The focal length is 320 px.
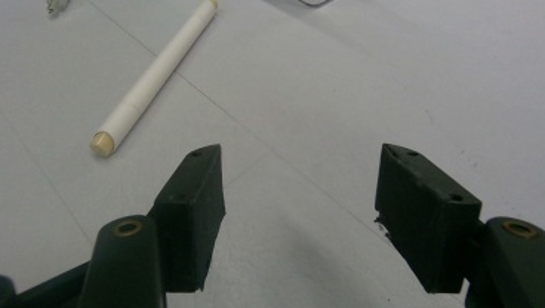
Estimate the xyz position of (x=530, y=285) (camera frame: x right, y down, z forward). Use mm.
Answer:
(42, 21, 52)

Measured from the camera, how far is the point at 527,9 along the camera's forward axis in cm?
26.6

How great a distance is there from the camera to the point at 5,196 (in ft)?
0.494

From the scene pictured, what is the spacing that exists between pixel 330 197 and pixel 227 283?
62 millimetres

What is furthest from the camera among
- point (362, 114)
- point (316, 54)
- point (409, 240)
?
point (316, 54)

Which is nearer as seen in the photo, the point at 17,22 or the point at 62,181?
the point at 62,181

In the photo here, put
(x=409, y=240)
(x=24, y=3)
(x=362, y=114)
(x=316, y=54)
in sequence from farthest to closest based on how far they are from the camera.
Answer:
(x=24, y=3) → (x=316, y=54) → (x=362, y=114) → (x=409, y=240)

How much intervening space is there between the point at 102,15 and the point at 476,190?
0.896ft

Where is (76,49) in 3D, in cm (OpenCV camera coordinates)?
(-13.3, -7.1, 21.6)

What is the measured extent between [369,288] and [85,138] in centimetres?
15.9

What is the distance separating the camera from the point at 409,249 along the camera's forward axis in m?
0.084

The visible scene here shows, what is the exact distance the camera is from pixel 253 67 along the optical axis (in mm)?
210

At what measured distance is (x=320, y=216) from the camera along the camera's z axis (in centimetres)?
15.0

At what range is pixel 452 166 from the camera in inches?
6.67

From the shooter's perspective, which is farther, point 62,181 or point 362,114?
point 362,114

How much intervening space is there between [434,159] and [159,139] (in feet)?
0.486

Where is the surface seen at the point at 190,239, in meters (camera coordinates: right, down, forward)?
(-0.018, 0.018, 0.070)

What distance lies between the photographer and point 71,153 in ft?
0.545

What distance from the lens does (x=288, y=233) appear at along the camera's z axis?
14.5 centimetres

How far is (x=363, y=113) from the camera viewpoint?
0.190 m

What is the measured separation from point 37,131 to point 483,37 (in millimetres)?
304

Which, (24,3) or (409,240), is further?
(24,3)

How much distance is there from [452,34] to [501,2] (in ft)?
0.254
